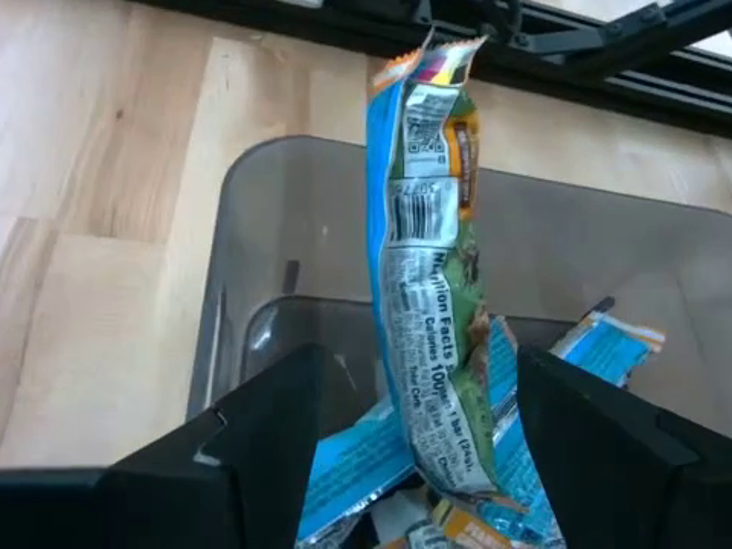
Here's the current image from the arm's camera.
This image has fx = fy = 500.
Q1. Vertically, in the tool's frame, how far is it from the tool tip's line to the blue bars seen at <356, 473>? Reply in plain English.
A1. In the wrist camera image, the vertical offset of the blue bars seen at <356, 473> from the gripper's pointing line is 5.0 cm down.

Q2. From the fingertips, how far forward (along the gripper axis) is the blue bars seen at <356, 473>? Reply in plain English.
A2. Ignoring sideways offset, the blue bars seen at <356, 473> are ahead of the fingertips along the gripper's axis by 2.2 cm.

Q3. Find the left/right offset of the blue bars seen at <356, 473> relative to the tips of the gripper. Reply in plain English.
A3. Measured left/right from the fingertips, the blue bars seen at <356, 473> sit 1.6 cm left.

